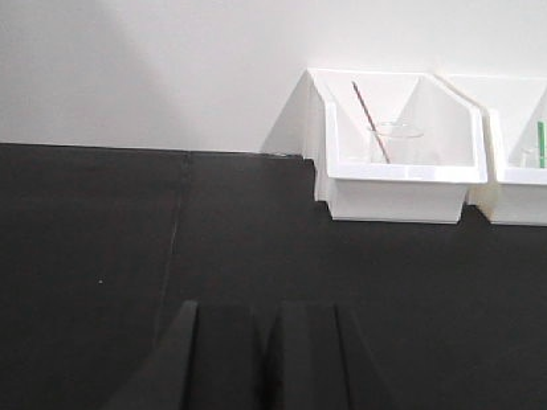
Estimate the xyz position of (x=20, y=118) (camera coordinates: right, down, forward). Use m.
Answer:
(-0.302, -0.104, 0.782)

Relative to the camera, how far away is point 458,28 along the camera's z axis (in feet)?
2.547

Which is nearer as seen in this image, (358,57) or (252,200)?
(252,200)

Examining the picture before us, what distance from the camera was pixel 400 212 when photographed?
634mm

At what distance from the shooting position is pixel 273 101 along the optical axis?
79.5 centimetres

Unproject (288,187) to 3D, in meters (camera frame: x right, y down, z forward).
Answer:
(0.016, -0.020, 0.715)

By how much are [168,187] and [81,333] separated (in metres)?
0.277

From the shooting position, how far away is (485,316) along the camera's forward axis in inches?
19.26

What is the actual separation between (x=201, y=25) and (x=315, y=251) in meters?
0.333

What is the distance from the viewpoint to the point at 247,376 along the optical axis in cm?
9.5

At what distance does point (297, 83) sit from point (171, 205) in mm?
241

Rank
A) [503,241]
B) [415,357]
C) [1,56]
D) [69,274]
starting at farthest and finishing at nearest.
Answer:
[1,56]
[503,241]
[69,274]
[415,357]

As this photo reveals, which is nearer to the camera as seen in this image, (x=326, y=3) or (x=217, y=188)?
(x=217, y=188)

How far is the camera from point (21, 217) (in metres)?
0.605

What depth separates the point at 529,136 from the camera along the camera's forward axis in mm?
816

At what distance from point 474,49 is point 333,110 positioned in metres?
0.272

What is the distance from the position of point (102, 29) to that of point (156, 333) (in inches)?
17.24

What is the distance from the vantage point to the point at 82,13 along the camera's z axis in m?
0.743

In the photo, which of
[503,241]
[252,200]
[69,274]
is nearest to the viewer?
[69,274]

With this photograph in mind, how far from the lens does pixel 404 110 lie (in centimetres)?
79.5

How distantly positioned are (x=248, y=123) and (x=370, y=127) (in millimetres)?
151

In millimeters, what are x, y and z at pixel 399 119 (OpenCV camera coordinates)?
(153, -104, 797)

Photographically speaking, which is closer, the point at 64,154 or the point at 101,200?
the point at 101,200
